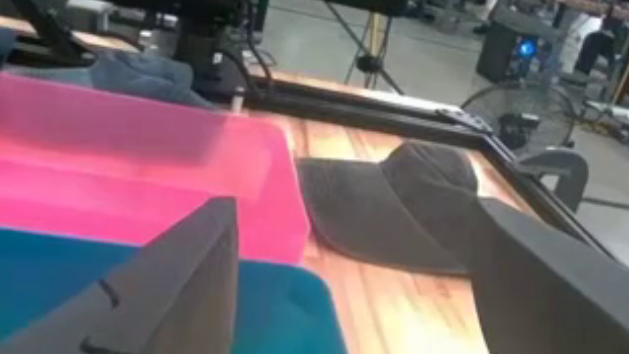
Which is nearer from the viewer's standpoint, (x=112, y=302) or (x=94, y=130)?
(x=112, y=302)

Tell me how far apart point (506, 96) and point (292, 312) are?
3.35 m

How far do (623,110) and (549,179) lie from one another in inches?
161.36

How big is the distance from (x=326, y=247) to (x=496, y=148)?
36.4 cm

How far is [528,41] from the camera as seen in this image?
4.82 m

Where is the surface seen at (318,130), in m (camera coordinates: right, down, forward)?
(0.004, -0.054, 0.740)

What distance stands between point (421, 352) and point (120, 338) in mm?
379

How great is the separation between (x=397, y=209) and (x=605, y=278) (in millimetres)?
453

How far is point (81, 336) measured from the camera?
0.206 feet

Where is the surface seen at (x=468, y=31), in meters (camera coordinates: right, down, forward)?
(1.306, -1.246, 5.530)

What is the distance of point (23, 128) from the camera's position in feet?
1.67

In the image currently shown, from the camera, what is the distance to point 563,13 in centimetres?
503.9

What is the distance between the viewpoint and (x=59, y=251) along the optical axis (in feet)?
1.04

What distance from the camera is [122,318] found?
0.07 metres

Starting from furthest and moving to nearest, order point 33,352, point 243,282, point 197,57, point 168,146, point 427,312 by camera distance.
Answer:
point 197,57 → point 168,146 → point 427,312 → point 243,282 → point 33,352

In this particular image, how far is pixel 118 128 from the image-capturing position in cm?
51.9

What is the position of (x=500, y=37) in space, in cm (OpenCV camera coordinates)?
(140.9, -106.5, 493.6)

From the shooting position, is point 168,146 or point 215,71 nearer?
point 168,146

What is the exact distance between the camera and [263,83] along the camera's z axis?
0.81 metres

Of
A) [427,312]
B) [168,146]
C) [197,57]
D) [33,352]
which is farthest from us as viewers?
[197,57]

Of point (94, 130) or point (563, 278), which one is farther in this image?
point (94, 130)

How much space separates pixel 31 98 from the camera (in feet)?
1.63
